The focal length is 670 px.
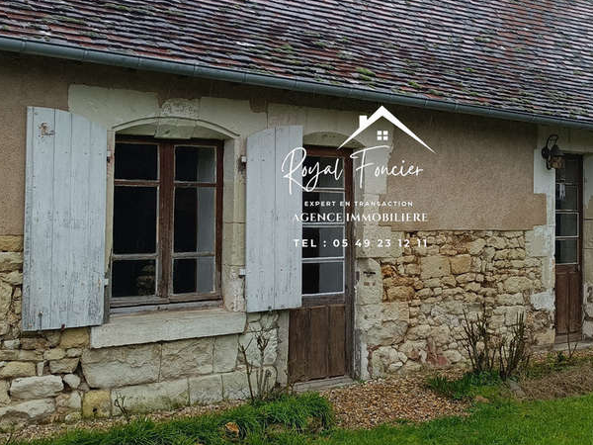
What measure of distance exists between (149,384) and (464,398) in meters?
2.48

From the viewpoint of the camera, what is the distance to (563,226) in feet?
25.3

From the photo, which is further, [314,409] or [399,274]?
[399,274]

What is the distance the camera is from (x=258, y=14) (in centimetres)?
585

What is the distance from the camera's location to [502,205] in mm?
6737

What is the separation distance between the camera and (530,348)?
6.69m

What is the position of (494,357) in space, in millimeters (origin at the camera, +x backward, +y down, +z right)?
(-6282, 1266, 1867)

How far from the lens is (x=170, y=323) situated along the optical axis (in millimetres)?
5178

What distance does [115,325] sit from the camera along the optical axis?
5029 mm

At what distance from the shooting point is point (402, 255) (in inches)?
244

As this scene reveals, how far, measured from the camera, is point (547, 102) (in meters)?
6.61

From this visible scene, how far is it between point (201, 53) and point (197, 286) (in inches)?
73.4

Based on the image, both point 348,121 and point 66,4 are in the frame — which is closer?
point 66,4

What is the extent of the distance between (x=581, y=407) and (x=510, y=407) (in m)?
0.59

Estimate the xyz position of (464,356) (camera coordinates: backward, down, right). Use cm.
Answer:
(-659, 131, 165)

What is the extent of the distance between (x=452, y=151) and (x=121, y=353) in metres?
3.47

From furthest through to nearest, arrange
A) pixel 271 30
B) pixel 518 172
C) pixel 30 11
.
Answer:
pixel 518 172
pixel 271 30
pixel 30 11

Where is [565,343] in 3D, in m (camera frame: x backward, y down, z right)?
(-7.57, 1.38, 3.08)

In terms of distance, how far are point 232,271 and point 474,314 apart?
2.61 m

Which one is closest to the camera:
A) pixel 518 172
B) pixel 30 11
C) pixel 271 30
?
pixel 30 11

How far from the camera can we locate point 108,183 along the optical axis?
509 cm

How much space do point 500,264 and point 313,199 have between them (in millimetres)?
2167

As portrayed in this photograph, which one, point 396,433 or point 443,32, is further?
point 443,32
